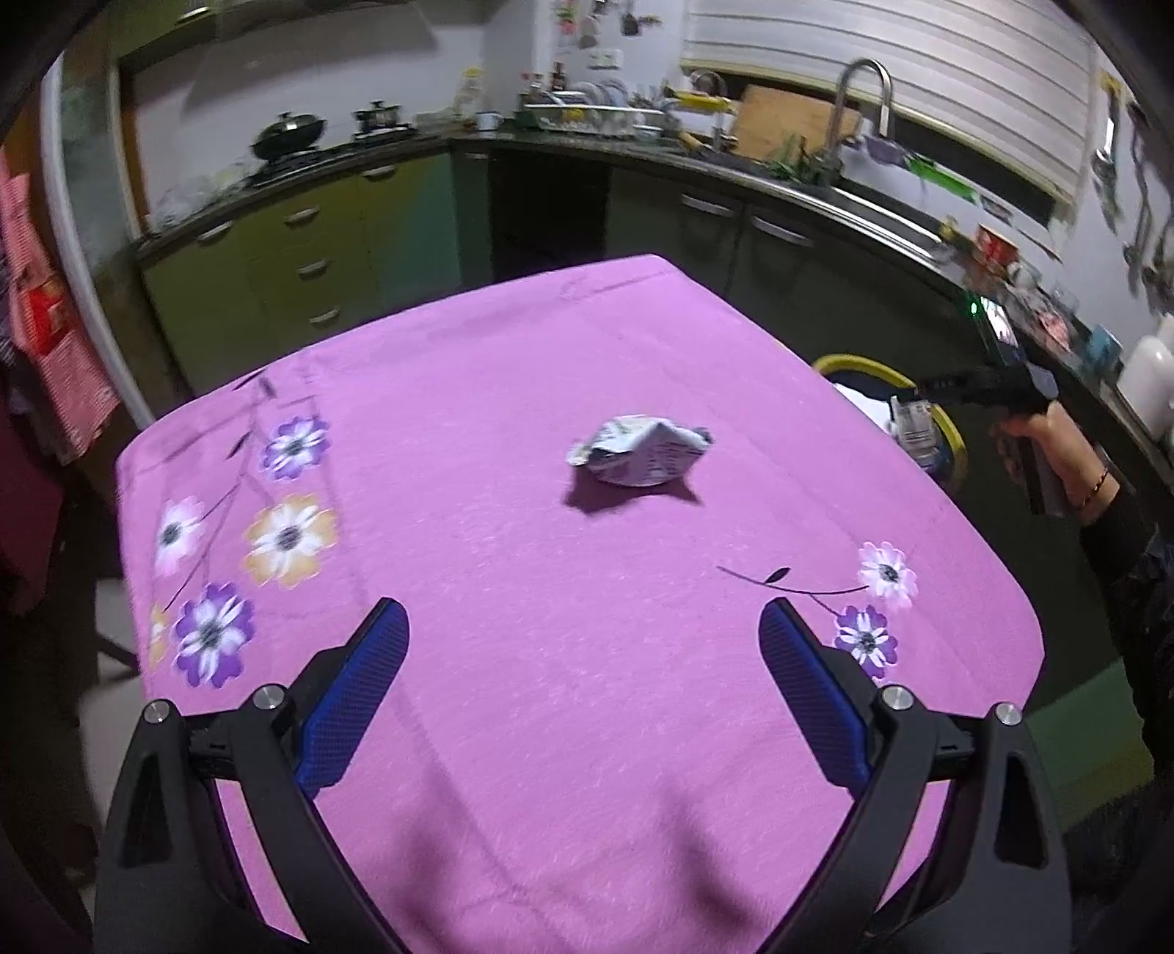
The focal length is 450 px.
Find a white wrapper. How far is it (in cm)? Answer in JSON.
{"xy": [633, 448], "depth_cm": 25.4}
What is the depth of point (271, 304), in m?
1.302
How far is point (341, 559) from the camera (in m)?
0.239
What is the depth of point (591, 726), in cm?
18.8
